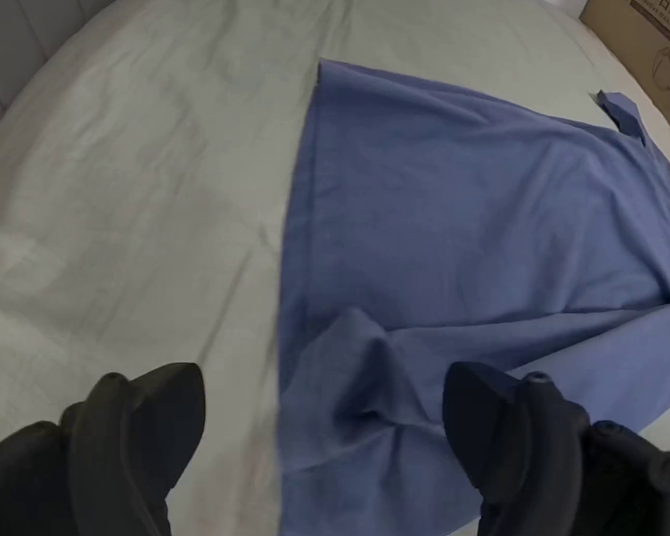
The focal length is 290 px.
Query: What is the depth value of the spot at pixel (422, 319) in meters? Digits only.
Result: 0.170
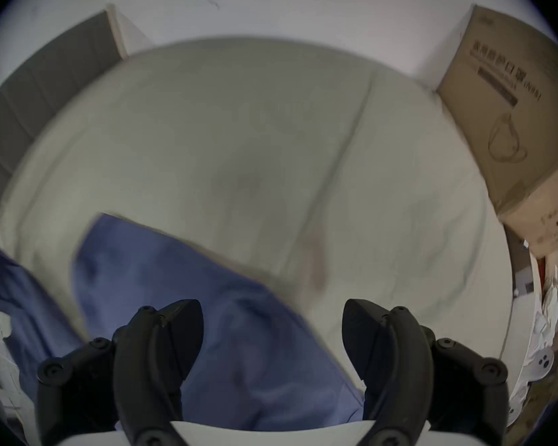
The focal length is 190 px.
Query: What is the depth value of the spot at pixel (340, 350) in meters? Digits only.
Result: 0.123
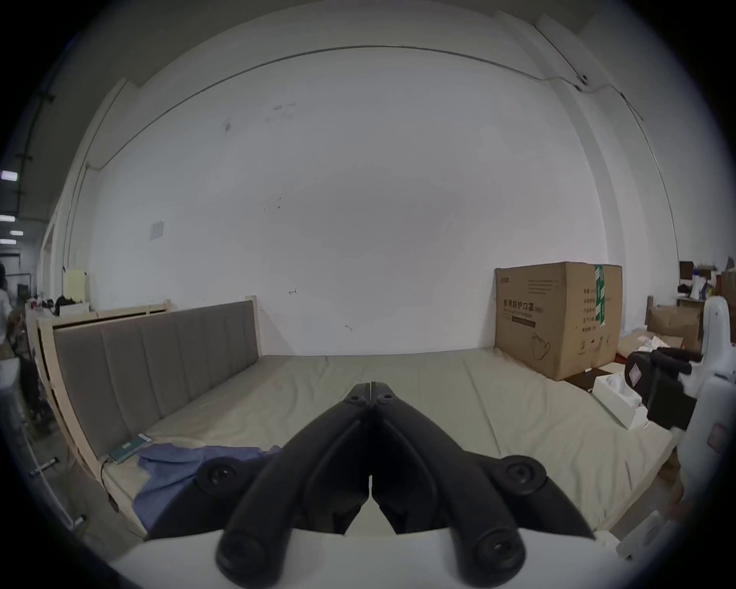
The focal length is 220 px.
Query: What is the depth value of the spot at pixel (339, 359) in meters? Digits only.
Result: 1.178
